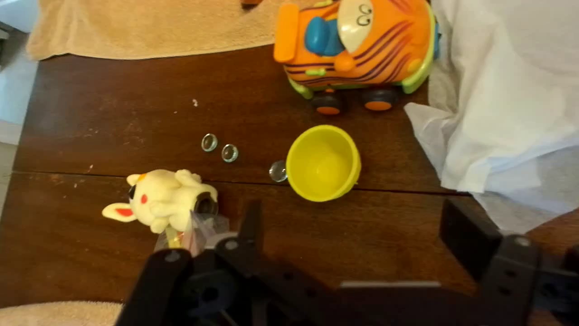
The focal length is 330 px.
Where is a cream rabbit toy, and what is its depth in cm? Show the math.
Position in the image: (168, 194)
Endpoints: (159, 169), (159, 232)
Size in the image = 232 − 169 = 63 px
True size ≈ 6.3 cm
Depth = focal length × true size / size in the image = 330 × 6.3 / 63 = 33.0 cm
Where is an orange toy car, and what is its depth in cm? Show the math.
Position in the image: (354, 43)
Endpoints: (274, 57), (434, 57)
Size in the image = 434 − 274 = 160 px
True size ≈ 12.0 cm
Depth = focal length × true size / size in the image = 330 × 12.0 / 160 = 24.8 cm
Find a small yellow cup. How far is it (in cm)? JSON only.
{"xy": [322, 162], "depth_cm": 29.1}
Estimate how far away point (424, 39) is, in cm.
23.5
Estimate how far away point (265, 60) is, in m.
0.35
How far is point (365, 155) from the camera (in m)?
0.28
